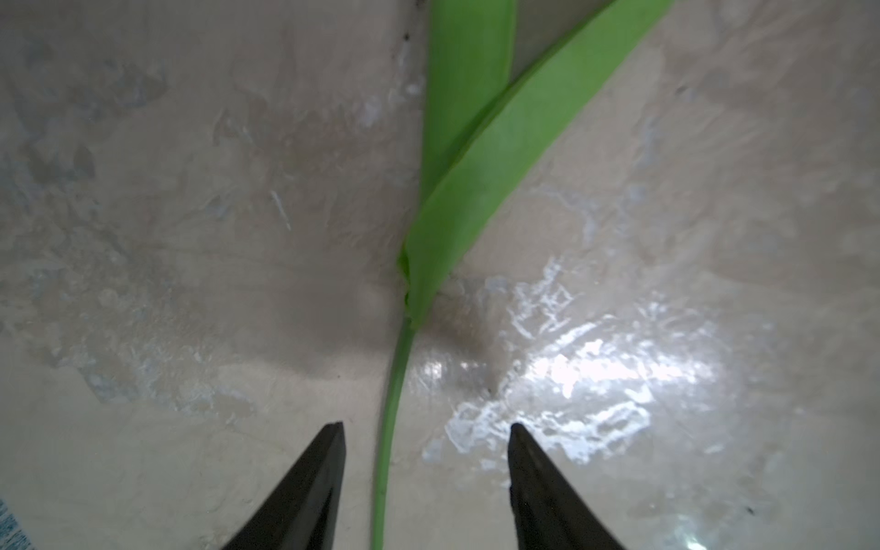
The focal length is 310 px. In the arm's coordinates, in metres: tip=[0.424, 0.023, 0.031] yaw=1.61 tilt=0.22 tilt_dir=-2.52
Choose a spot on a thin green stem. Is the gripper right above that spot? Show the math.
Thin green stem: pixel (404, 340)
Where the gripper would land: (425, 403)
Offset right in the picture: about -0.007 m
Offset up in the picture: about 0.023 m
Picture right, in the arm's axes = (cos(yaw), sin(yaw)) = (cos(1.61), sin(1.61)) = (-0.039, 0.999)
Picture up, in the arm's axes = (-sin(yaw), cos(yaw)) = (-0.999, -0.039)
Move = offset right * picture right + offset up * picture up = -0.007 * (-0.039, 0.999) + 0.023 * (-0.999, -0.039) = (-0.023, -0.008) m
Goal = tip + move = (0.424, 0.023) + (-0.023, -0.008) = (0.401, 0.015) m
Distance to move = sqrt((-0.023)^2 + (-0.008)^2) = 0.024 m
Lined up (within 0.02 m)? 0.024 >= 0.02, so no
